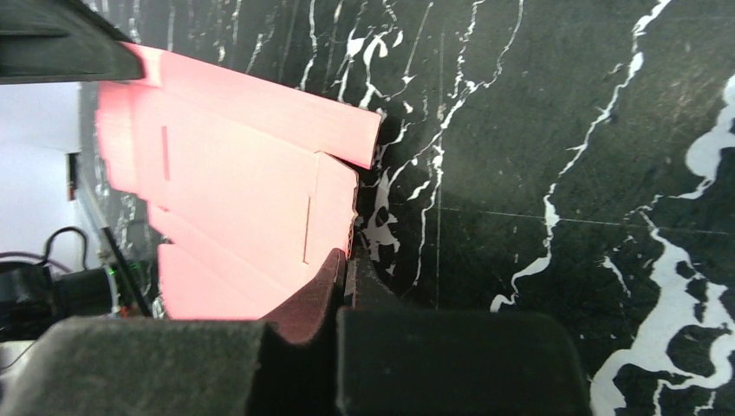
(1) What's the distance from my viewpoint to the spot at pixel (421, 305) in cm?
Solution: 15.1 centimeters
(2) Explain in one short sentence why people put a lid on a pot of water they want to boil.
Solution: A lid keeps the heat in, so the water boils sooner.
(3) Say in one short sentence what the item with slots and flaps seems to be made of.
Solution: It seems to be made of thin cardboard.
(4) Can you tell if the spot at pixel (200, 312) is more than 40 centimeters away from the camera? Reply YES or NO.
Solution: NO
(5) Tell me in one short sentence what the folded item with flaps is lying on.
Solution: It is lying on a dark surface with white marble-like veins.
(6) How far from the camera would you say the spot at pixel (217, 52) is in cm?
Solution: 24.6 centimeters
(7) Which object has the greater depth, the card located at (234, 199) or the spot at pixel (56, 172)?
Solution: the spot at pixel (56, 172)
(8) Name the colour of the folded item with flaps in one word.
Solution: Pink
